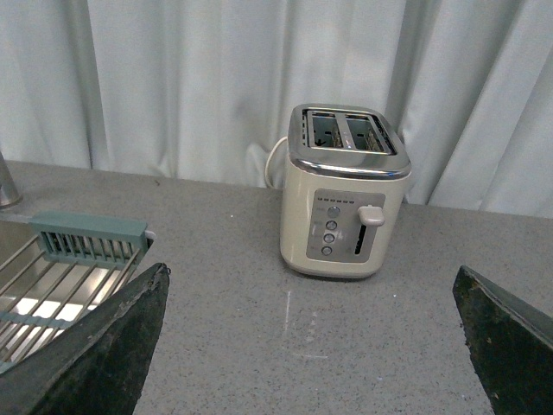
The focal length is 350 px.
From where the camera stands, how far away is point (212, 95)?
24.14 inches

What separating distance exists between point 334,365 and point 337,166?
223 mm

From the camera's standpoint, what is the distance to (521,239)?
2.007 feet

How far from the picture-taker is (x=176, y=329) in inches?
16.01

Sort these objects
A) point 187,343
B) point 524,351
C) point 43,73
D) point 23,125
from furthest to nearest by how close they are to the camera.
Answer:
point 23,125, point 43,73, point 187,343, point 524,351

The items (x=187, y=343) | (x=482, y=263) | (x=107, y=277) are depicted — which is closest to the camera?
(x=187, y=343)

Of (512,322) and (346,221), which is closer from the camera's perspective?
(512,322)

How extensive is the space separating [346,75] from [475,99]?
22.3 centimetres

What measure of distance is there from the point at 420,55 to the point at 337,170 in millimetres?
294

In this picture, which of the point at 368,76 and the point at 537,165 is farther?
the point at 537,165

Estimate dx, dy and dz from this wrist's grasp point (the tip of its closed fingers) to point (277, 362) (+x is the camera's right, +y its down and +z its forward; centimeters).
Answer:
(-0.8, 14.8, 27.8)

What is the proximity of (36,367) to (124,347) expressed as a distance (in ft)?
0.057

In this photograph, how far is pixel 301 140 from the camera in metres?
0.444

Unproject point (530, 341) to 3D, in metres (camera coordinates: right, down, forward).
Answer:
(0.053, 0.027, 0.071)

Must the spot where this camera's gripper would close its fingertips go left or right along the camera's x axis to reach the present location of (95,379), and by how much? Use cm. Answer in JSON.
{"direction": "left", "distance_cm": 4.6}

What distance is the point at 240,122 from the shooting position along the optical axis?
627 mm

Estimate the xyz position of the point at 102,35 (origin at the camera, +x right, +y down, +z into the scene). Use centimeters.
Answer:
(-28.2, -28.8, 55.5)

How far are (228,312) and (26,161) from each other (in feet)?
1.970

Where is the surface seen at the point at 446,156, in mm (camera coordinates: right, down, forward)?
(316, -103, 636)

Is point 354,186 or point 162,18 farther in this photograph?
point 162,18

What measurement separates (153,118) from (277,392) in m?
0.522

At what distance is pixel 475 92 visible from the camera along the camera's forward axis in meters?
0.571

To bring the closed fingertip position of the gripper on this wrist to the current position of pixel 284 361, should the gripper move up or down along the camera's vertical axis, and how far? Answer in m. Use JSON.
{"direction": "down", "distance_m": 0.147}

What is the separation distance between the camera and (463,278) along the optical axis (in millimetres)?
94

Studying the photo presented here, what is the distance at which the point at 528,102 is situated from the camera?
0.565 meters

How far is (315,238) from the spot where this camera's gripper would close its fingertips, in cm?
34.3

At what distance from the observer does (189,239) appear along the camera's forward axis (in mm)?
552
